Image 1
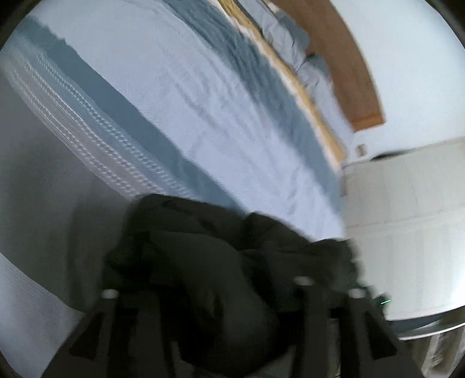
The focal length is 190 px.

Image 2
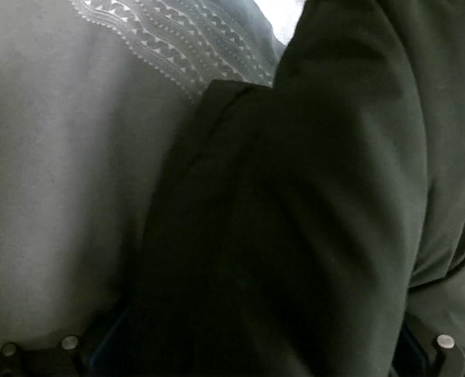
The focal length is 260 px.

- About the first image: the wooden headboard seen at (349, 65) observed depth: 82 centimetres
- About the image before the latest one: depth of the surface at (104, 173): 17 centimetres
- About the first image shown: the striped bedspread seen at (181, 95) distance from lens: 27 centimetres
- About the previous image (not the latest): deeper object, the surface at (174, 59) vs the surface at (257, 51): The surface at (257, 51)
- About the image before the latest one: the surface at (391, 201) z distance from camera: 115 centimetres
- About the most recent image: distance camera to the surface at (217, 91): 11 centimetres
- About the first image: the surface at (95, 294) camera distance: 13 centimetres
